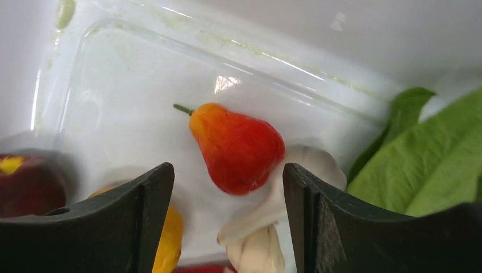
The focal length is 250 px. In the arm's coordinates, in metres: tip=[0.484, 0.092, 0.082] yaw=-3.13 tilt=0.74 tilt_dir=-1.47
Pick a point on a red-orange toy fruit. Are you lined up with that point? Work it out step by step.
Red-orange toy fruit: pixel (241, 144)
Where the gripper would land if lowered vertically: (231, 159)
Gap right in the image ≈ 0.007 m
Gap up in the image ≈ 0.010 m
Image right, in the arm's axes = (cos(yaw), sin(yaw)) = (cos(-3.13), sin(-3.13)) = (-1.000, -0.012)
Image up, in the arm's axes = (-sin(yaw), cos(yaw)) = (0.012, -1.000)
Move = gap right * image right + gap up * image up = 0.007 * (-1.000, -0.012) + 0.010 * (0.012, -1.000) = (-0.007, -0.010) m
New position = tip + move = (0.484, 0.092) + (-0.007, -0.010) = (0.477, 0.082) m
Length of the move = sqrt((-0.007)^2 + (-0.010)^2) = 0.012 m
Lined up (within 0.02 m)? 0.012 < 0.02, so yes
